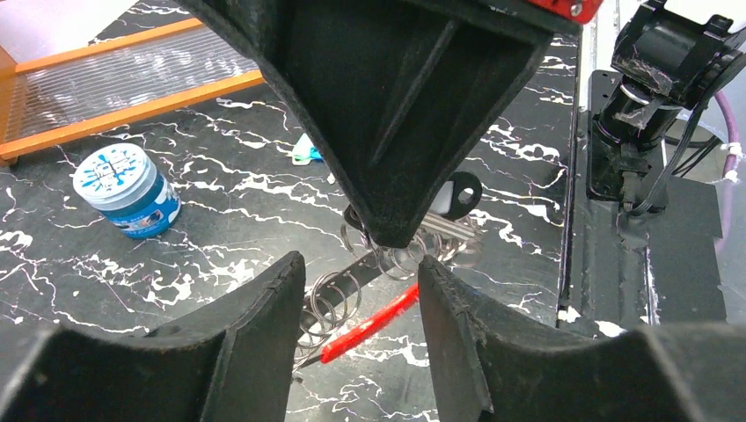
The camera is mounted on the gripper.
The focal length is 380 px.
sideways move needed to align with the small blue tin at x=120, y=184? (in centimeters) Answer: left: 20.9 centimeters
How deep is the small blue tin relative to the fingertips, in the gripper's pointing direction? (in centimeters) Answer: approx. 14.5 centimeters
